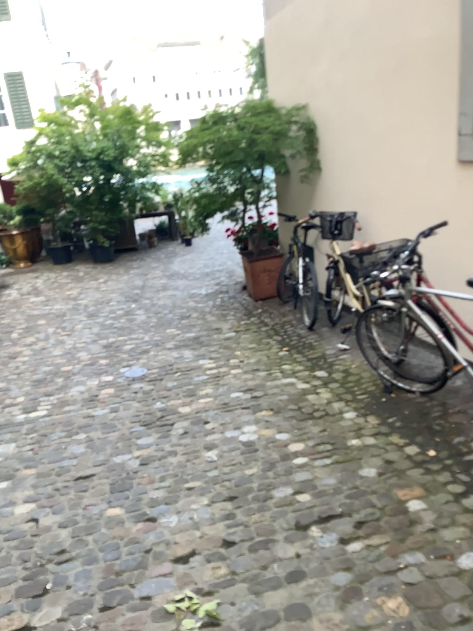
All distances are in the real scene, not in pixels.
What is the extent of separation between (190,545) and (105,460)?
959mm

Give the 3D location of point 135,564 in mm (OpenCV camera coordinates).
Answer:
(-415, 1063, 2146)

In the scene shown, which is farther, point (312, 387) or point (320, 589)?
point (312, 387)

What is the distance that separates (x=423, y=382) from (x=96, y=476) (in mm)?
2215

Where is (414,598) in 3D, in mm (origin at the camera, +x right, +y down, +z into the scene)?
(637, 1035, 1841)

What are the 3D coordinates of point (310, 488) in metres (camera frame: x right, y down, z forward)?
(0.37, 0.89, 2.56)

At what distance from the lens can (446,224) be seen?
3521mm

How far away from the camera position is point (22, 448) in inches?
128

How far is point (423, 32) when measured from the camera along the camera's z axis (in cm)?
344

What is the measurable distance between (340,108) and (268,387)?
8.87 ft

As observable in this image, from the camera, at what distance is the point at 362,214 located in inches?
185

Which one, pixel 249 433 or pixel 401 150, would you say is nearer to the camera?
pixel 249 433

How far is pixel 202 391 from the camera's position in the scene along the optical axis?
3.89 metres

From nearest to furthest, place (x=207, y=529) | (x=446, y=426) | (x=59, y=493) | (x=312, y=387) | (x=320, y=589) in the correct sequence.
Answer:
(x=320, y=589) < (x=207, y=529) < (x=59, y=493) < (x=446, y=426) < (x=312, y=387)

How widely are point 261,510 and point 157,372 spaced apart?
7.01ft

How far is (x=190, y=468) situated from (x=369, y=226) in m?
2.79

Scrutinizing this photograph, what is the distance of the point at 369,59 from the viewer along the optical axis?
412cm

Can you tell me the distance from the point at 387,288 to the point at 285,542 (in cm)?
173

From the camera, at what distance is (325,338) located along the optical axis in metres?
4.87

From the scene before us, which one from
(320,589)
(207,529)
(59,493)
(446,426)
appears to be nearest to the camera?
(320,589)

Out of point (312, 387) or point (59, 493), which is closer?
point (59, 493)

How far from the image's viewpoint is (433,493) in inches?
95.0

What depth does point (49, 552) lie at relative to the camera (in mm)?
2273
